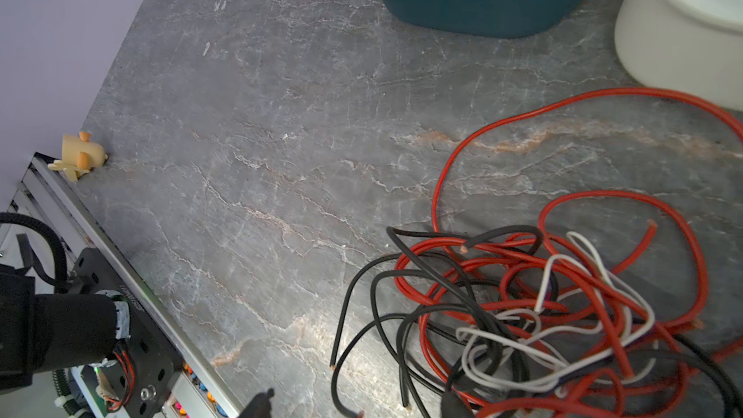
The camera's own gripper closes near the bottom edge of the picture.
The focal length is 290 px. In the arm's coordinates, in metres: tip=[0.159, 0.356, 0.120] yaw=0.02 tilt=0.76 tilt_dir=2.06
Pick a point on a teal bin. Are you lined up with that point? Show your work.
Teal bin: at (503, 13)
Spot straight below the gripper: (417, 353)
Error right in the image ≈ 0.066 m
Error up in the image ≈ 0.190 m
Image right, in the arm's axes = (cos(yaw), sin(yaw)) = (cos(0.02), sin(0.02)) = (1.000, 0.020)
Image up, in the arm's axes = (-sin(yaw), cos(yaw)) = (-0.020, 1.000)
Move = error right × image right + error up × image up = 0.066 × (1.000, 0.020) + 0.190 × (-0.020, 1.000) = (0.062, 0.191) m
New position = tip + move = (0.159, 0.356) + (0.062, 0.191) = (0.221, 0.547) m
Distance to move = √(0.062² + 0.191²) = 0.201 m
Lined up (within 0.02 m)? 0.201 ≥ 0.02, so no
